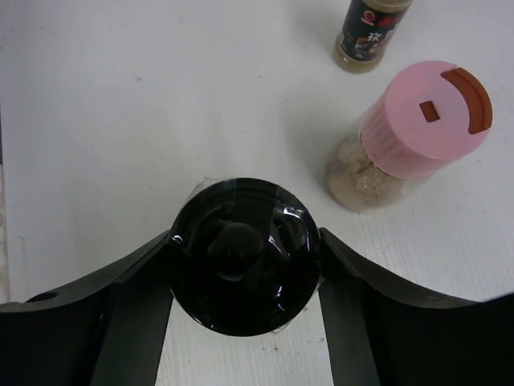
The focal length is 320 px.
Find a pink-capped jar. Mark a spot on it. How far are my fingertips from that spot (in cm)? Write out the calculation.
Where the fingertips would meet: at (247, 236), depth ≈ 14.9 cm
Pink-capped jar: at (430, 117), depth ≈ 13.5 cm
Forward = object depth − fingertip depth = 13.5 − 14.9 = -1.4 cm
Right of the fingertips ≈ 7.9 cm
Down from the fingertips ≈ -5.3 cm
Straight-line distance = √(forward² + right² + down²) = √((-1.4)² + 7.9² + (-5.3)²) = 9.6 cm
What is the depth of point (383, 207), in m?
0.233
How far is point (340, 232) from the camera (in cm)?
23.1
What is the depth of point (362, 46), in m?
0.224
